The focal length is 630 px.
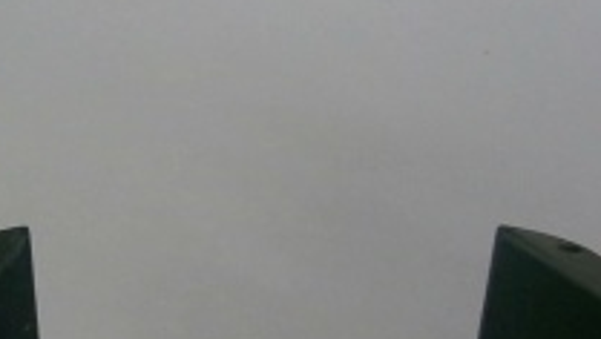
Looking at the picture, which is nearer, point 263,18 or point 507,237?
point 507,237

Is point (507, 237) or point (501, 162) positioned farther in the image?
point (501, 162)

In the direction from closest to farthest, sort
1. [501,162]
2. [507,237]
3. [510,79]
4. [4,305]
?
[4,305] → [507,237] → [501,162] → [510,79]

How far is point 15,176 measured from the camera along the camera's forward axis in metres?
0.241

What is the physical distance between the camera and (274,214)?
0.732 ft

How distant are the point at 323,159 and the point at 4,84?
6.02 inches

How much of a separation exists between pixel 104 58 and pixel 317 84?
3.87 inches

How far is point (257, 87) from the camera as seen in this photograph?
0.861 feet

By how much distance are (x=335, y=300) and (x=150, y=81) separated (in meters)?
0.130

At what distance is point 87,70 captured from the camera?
0.277 metres

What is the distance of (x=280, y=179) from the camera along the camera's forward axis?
23.2 centimetres

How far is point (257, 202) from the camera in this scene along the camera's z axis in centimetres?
22.7

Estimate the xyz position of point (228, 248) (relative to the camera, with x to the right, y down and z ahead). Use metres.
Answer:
(-0.025, 0.027, 0.215)

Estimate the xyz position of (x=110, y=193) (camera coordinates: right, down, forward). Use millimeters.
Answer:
(-73, 9, 232)

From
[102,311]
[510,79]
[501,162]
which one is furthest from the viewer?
[510,79]

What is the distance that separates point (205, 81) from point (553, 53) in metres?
0.136

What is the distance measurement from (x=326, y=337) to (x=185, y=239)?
6.1 centimetres

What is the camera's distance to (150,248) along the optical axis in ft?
0.711

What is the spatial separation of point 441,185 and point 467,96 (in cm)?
4.3

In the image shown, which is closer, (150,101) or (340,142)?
(340,142)

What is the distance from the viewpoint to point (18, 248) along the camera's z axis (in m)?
0.087

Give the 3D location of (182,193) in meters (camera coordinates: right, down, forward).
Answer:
(-0.044, 0.009, 0.231)

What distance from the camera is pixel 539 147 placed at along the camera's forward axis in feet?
0.772
